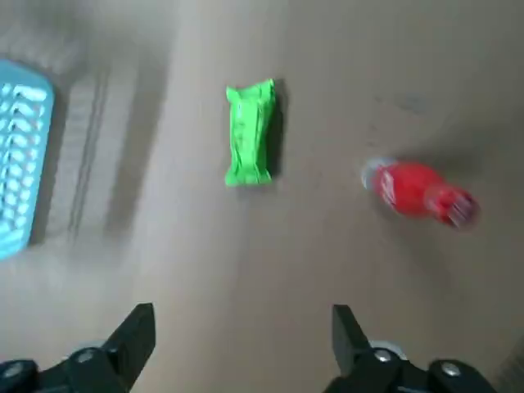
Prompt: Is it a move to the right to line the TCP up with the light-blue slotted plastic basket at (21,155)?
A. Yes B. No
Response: B

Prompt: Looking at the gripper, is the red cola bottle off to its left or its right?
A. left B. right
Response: B

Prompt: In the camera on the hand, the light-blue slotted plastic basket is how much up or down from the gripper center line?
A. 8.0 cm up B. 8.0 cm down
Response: A

